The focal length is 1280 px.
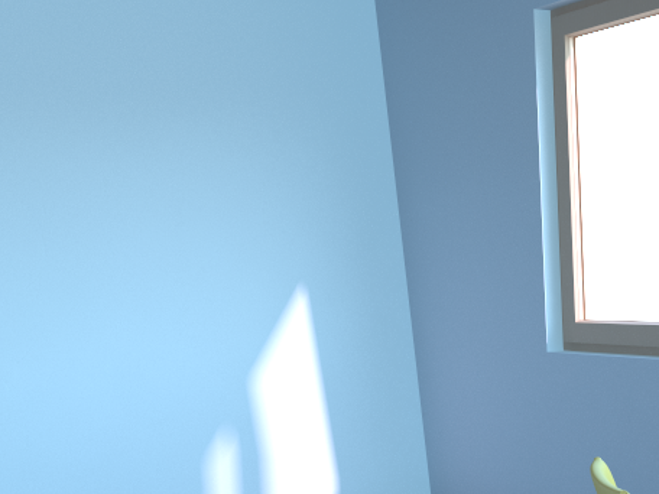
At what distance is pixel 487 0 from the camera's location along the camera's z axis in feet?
16.4

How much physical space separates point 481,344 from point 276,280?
905 mm

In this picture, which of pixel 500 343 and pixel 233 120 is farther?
pixel 233 120

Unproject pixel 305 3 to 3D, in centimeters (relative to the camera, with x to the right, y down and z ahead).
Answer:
(-9, -104, 567)

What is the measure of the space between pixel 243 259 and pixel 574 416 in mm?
1560

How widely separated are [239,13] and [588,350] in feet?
6.85

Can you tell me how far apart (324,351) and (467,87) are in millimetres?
1253

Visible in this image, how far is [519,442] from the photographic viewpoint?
490 centimetres

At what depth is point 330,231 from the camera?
5539mm

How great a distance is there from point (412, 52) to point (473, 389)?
1.47 metres

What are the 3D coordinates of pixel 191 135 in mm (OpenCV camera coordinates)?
(-548, -447, 5344)

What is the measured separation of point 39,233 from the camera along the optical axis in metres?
5.01

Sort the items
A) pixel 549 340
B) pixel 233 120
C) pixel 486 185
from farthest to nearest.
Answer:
pixel 233 120 → pixel 486 185 → pixel 549 340

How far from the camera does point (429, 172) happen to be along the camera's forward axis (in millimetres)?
5447

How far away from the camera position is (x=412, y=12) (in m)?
5.53

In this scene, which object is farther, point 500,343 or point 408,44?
point 408,44

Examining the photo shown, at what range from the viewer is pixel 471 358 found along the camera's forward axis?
17.1 feet

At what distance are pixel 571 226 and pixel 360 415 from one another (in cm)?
136

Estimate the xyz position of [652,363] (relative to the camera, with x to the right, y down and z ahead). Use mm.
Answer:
(1075, 385, 4179)

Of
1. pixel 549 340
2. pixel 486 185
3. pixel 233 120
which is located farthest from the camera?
pixel 233 120

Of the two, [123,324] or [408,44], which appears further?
[408,44]

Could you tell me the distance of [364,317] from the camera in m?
5.54

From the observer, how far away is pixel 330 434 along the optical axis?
5.38 m
